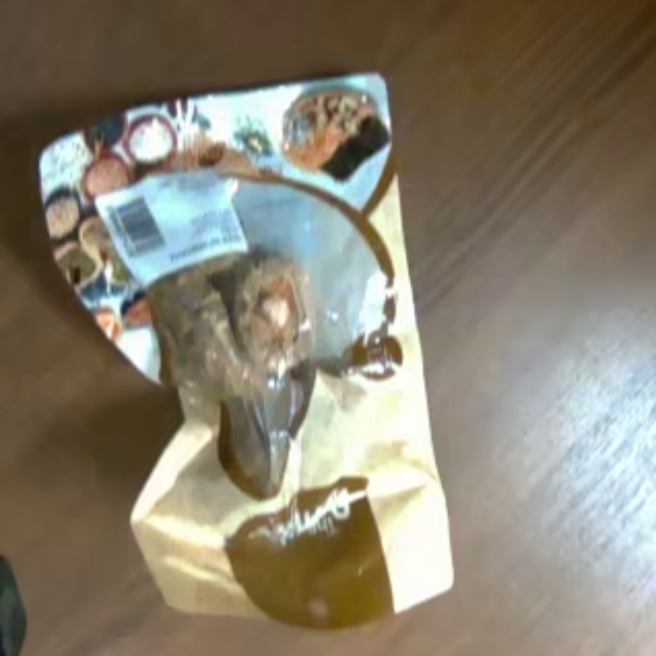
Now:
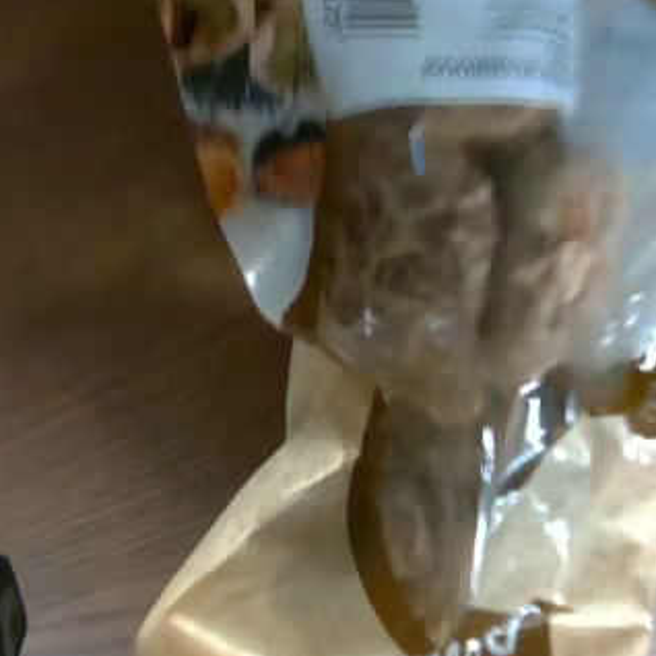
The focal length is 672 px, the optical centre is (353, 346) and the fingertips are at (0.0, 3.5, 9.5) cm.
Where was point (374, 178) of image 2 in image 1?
[171, 305]
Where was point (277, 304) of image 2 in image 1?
[154, 371]
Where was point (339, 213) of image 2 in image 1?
[163, 324]
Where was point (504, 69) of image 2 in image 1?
[205, 245]
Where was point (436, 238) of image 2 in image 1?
[196, 319]
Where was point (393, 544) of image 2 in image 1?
[243, 462]
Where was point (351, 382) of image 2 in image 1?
[205, 398]
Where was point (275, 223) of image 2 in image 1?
[140, 337]
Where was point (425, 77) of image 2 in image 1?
[173, 261]
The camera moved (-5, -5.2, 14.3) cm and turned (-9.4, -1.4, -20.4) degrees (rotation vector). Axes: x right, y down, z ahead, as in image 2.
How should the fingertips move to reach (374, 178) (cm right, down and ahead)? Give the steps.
Match in image 1: (171, 305)
Lens distortion: small
Without the rotation = (171, 305) rotated by (9.4, 1.4, 20.4) degrees = (229, 135)
Parallax in x = 229 − 374 = -145 px
Pixels from centre = 229 − 353 = -124 px
Depth = (focal length × move right − pixels from centre × move ahead) / parallax = (672 × (-5) − (-124) × 14.3) / (-145) = (-3360 − (-1773.2)) / (-145) = -1586.8 / (-145) = 10.9 cm
Right of the camera = (x − centre x) × depth / focal length = (374 − 353) × 10.9 / 672 = 0.3 cm
Down from the camera = (y − centre y) × depth / focal length = (178 − 346) × 10.9 / 672 = -2.7 cm
Offset = (right, down, depth) − fingertips = (0.3, -2.7, 10.9) − (0.0, 3.5, 9.5) = (0.3, -6.2, 1.4) cm
Between the fingers? no
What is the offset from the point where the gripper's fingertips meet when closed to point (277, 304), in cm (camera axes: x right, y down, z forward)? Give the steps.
Match in image 1: (154, 371)
Lens distortion: small
Without the rotation = (154, 371) rotated by (9.4, 1.4, 20.4) degrees = (192, 194)
Parallax in y = 194 − 304 = -110 px
Pixels from centre = 194 − 346 = -152 px
Depth = (focal length × move down − pixels from centre × move ahead) / parallax = (672 × (-5.2) − (-152) × 14.3) / (-110) = (-3494.4 − (-2173.6)) / (-110) = -1320.8 / (-110) = 12.0 cm
Right of the camera = (x − centre x) × depth / focal length = (277 − 353) × 12.0 / 672 = -1.4 cm
Down from the camera = (y − centre y) × depth / focal length = (304 − 346) × 12.0 / 672 = -0.8 cm
Offset = (right, down, depth) − fingertips = (-1.4, -0.8, 12.0) − (0.0, 3.5, 9.5) = (-1.4, -4.3, 2.5) cm
Between the fingers? no
